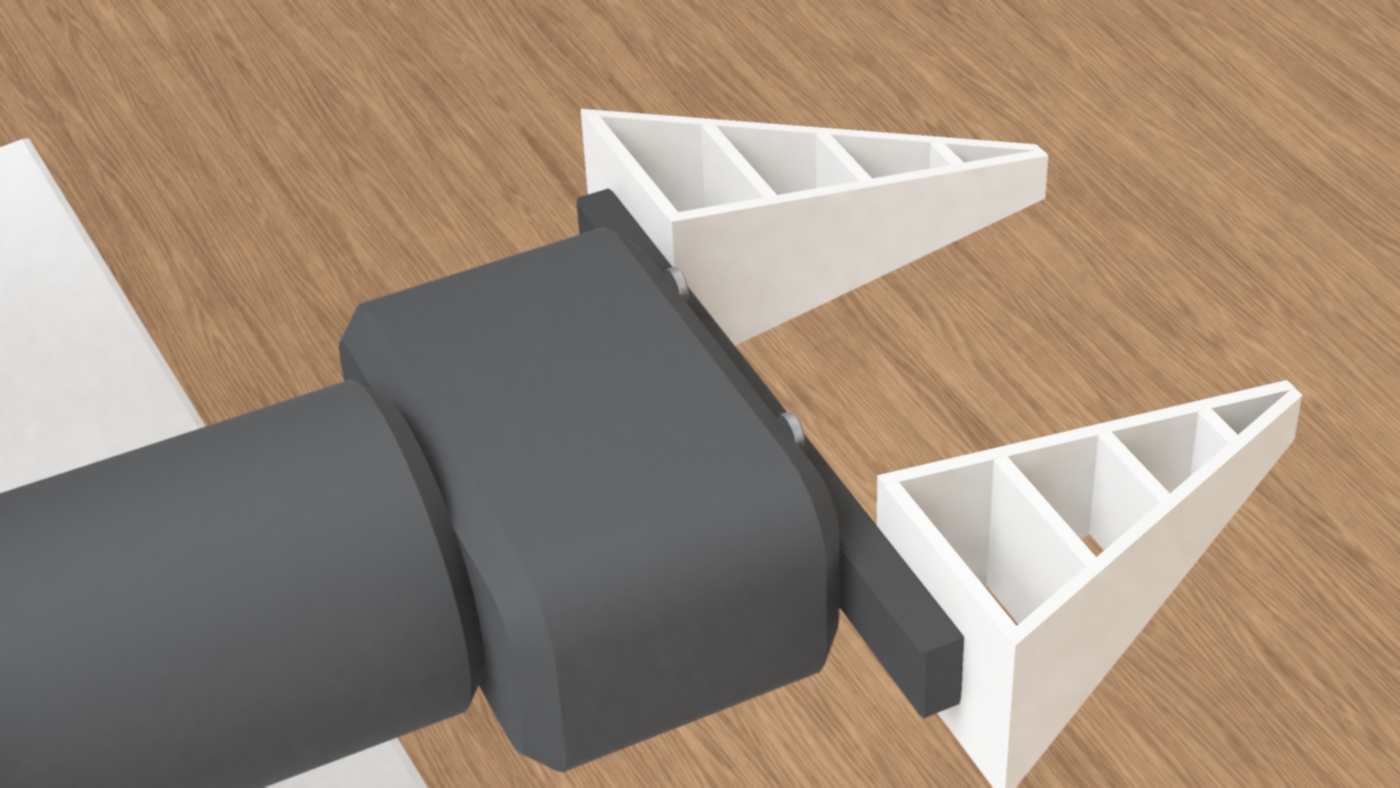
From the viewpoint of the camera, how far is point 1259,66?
1.98 m

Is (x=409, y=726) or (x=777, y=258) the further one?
(x=777, y=258)

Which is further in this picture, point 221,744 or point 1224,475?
point 1224,475

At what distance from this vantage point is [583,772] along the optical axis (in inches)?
60.04

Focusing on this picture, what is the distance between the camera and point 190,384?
177.9 cm

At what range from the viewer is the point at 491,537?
280 mm

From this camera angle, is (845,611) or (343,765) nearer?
(845,611)

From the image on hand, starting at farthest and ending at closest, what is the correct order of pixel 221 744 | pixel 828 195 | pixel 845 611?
pixel 828 195 → pixel 845 611 → pixel 221 744

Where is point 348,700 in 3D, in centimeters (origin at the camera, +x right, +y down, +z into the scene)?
(-4.2, 3.7, 28.2)

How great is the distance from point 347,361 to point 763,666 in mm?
71

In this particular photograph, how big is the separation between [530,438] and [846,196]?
0.246ft

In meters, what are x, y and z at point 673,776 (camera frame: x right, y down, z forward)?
(-0.017, 0.247, 1.520)

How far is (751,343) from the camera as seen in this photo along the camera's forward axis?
1.78 m

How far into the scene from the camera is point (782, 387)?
68.94 inches

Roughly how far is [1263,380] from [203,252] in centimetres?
83.2

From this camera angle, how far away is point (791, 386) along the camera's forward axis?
1751 mm

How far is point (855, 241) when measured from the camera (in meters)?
0.35

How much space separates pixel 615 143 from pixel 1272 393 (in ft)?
0.33

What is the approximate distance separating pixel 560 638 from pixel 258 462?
4.3 centimetres

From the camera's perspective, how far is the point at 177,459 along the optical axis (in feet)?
0.93

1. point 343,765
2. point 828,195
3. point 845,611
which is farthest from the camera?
point 343,765

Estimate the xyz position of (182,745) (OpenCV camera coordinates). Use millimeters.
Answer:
(-60, 41, 274)

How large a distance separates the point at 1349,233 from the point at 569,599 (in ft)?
5.43
